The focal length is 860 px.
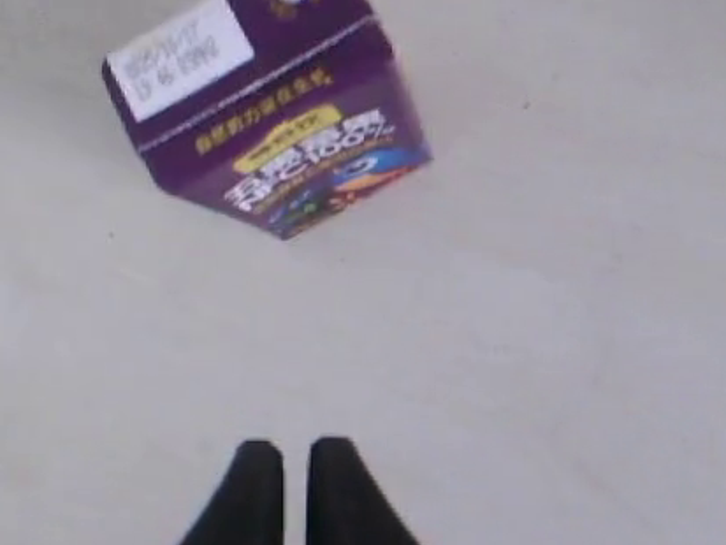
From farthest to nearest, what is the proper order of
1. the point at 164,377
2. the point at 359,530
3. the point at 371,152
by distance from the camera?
1. the point at 164,377
2. the point at 371,152
3. the point at 359,530

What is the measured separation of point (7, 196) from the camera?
257 millimetres

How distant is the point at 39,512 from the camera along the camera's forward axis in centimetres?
24.9

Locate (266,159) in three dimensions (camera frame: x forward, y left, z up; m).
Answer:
(0.174, 0.020, 0.023)

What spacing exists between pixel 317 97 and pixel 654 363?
11.5cm

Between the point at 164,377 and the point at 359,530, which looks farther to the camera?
the point at 164,377

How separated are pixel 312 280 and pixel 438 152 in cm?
4.9

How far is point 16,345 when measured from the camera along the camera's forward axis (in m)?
0.253

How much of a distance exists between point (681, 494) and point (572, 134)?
0.093 m

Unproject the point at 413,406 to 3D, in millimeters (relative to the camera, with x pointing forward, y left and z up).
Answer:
(231, -13, -36)

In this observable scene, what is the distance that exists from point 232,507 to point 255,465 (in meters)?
0.011

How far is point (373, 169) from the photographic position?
21.7cm

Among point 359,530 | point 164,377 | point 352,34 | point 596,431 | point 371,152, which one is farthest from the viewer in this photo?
point 164,377

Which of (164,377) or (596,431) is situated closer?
(596,431)

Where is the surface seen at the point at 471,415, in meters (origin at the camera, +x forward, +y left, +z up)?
(0.228, -0.028, -0.037)

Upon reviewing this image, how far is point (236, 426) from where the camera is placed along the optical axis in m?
0.240

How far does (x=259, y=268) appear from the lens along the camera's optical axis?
24.2cm

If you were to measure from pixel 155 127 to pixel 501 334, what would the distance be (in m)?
0.110

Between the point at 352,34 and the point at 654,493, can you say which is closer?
the point at 352,34

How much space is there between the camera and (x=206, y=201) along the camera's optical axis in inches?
6.92

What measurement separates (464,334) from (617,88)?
0.075 m

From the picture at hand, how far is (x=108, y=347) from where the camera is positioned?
248 mm

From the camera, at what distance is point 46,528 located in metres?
0.248
